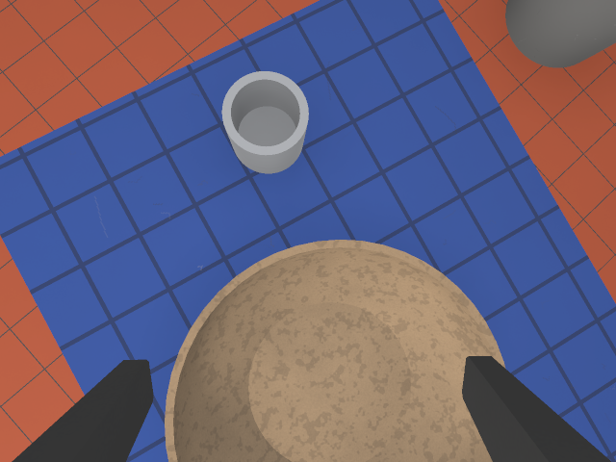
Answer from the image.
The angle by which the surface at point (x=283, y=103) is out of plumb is 0°.
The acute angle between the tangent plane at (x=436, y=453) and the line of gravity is 41°.
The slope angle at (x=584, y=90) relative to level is 0°.
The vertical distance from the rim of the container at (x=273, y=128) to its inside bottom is 2.9 centimetres.
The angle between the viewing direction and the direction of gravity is 6°.
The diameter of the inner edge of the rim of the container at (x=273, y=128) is 2.8 centimetres.
